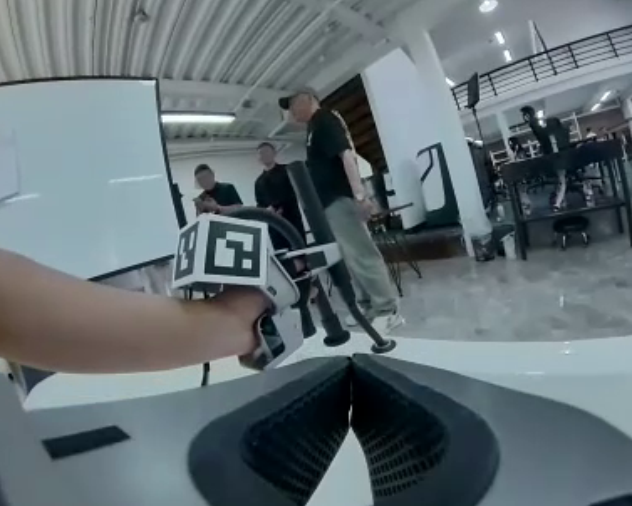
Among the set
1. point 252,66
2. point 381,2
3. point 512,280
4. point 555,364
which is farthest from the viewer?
point 252,66

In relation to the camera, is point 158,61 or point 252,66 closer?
point 158,61

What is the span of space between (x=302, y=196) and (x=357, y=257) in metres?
1.244

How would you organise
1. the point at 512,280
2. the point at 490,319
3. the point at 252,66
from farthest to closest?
the point at 252,66 → the point at 512,280 → the point at 490,319

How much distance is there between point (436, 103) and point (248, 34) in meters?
2.173

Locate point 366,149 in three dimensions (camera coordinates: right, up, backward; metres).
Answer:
(0.938, 1.983, -4.533)

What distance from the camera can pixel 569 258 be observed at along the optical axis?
4.743 feet

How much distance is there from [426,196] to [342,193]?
2.092 m

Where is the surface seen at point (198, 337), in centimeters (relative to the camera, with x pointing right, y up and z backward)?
(-11.0, -8.0, -22.8)

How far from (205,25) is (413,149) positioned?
288.2cm

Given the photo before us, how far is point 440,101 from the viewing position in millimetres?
2212

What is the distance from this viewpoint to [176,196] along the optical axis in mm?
1133

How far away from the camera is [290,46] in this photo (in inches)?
86.86

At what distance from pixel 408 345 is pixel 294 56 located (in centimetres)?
352.7

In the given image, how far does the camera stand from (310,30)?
7.387ft

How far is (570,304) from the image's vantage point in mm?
1003

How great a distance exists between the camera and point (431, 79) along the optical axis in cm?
218.6

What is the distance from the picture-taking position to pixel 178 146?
379.7cm

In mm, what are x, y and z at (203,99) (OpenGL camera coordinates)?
(-1549, 1981, -2926)

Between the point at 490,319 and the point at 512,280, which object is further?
the point at 512,280

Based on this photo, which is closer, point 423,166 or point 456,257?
point 456,257

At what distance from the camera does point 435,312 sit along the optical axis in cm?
162.7

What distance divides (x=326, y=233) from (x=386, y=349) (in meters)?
0.221
